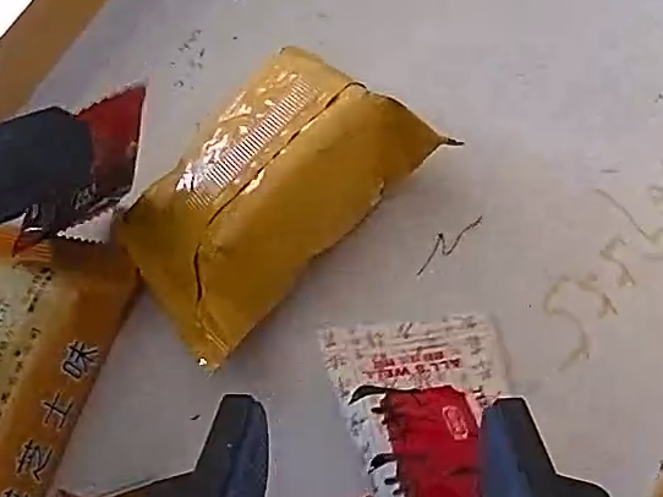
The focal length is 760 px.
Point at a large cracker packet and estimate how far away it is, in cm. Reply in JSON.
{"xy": [294, 163], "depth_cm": 17.1}
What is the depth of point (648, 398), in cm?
14.8
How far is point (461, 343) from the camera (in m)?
0.163
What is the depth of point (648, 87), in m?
0.187
